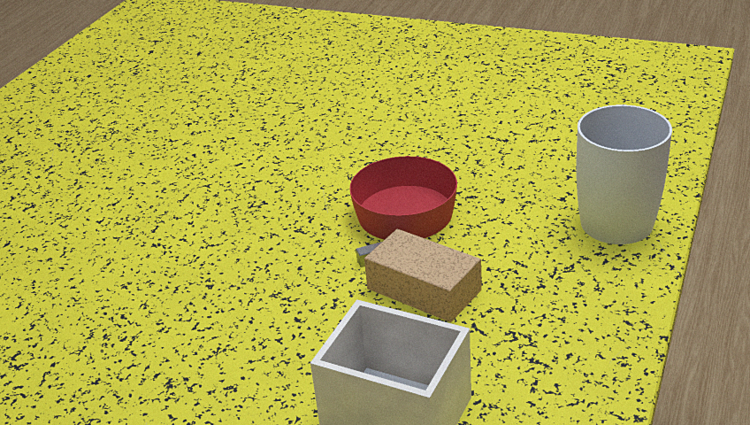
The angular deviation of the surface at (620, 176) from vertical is 1 deg.
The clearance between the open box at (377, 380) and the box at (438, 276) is 0.084 m.
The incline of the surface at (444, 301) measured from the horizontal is 90 deg.
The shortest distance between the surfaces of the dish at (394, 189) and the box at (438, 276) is 0.025 m.
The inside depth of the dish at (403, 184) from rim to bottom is 0.036 m.
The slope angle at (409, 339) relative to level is 90 deg.
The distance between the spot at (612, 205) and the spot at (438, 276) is 0.199 m.
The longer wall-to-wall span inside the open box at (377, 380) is 0.094 m.
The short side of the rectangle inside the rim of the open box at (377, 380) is 0.074 m.
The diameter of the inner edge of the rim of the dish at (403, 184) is 0.116 m.
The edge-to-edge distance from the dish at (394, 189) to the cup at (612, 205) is 0.127 m.
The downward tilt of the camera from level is 35 deg.
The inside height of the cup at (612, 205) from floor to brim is 0.115 m.
